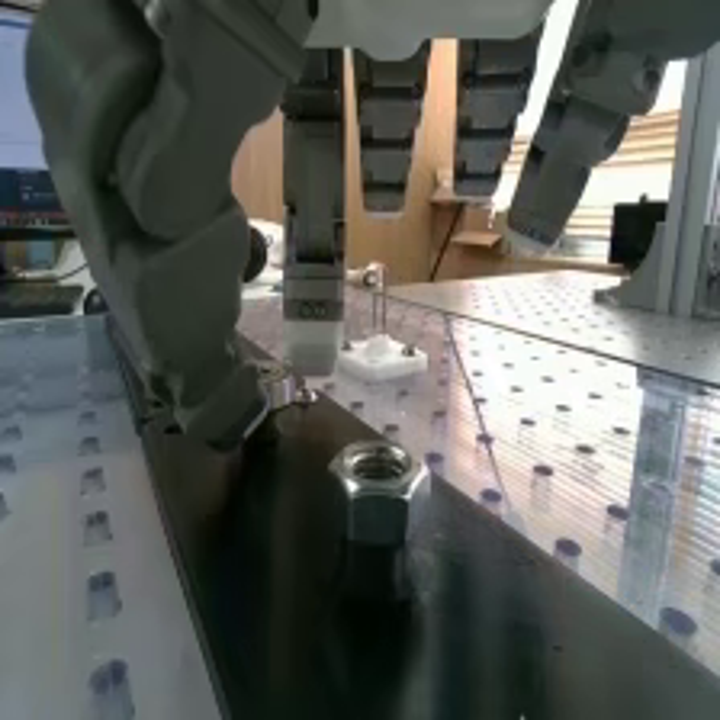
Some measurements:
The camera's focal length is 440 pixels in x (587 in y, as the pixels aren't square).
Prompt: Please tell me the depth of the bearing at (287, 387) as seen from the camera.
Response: 140 mm.

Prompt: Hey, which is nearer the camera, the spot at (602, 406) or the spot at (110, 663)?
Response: The spot at (110, 663).

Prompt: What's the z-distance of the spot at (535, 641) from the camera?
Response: 76 mm.

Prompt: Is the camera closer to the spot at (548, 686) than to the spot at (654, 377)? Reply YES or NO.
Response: YES.

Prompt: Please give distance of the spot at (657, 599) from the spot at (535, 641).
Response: 39 mm.

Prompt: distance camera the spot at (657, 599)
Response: 94 mm.

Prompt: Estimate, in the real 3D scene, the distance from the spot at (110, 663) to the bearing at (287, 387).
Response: 73 mm.

